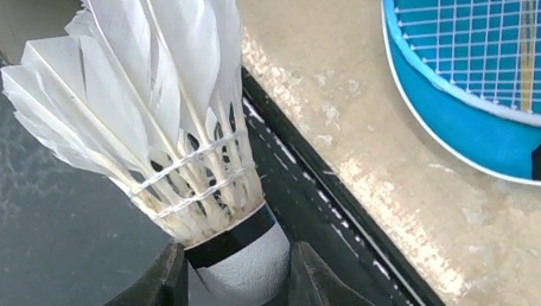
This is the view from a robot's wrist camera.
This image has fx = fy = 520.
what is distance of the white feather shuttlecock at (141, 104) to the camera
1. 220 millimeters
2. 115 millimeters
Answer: 2.
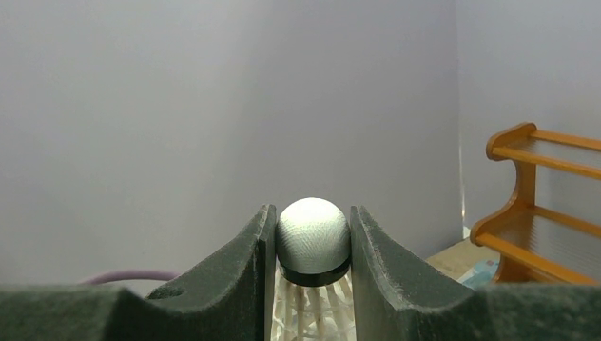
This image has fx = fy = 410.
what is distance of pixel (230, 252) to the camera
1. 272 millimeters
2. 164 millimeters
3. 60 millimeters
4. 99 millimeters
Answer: 4.
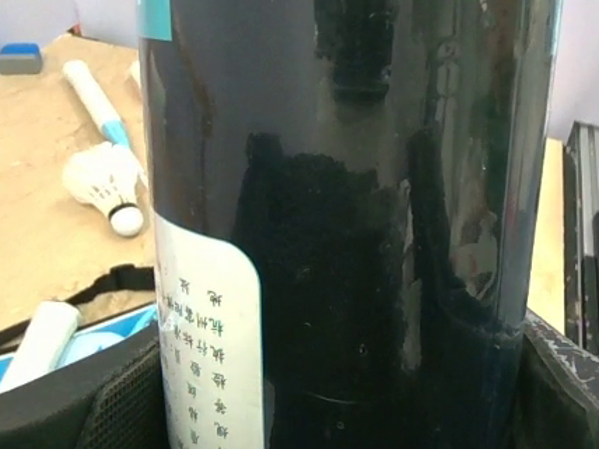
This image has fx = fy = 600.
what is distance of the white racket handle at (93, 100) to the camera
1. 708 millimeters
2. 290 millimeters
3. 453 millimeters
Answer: 1.
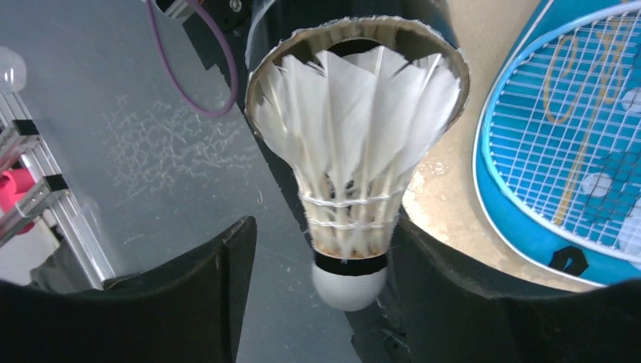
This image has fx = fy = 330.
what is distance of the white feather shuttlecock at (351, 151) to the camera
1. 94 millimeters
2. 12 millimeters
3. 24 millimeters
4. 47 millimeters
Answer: 1.
